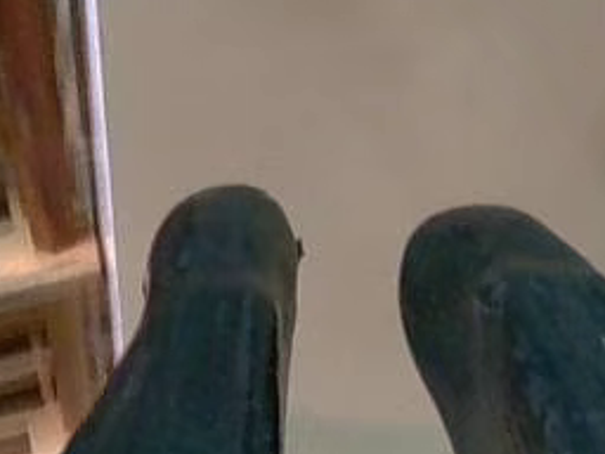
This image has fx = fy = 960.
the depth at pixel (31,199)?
Approx. 463 millimetres.
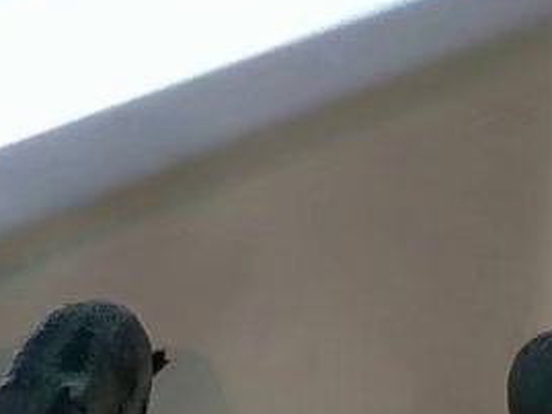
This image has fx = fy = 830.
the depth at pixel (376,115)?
Approx. 430 millimetres.
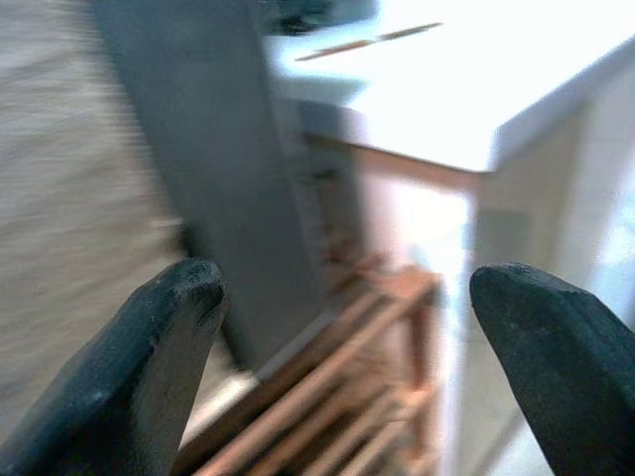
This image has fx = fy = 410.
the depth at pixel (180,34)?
Approx. 189 millimetres.
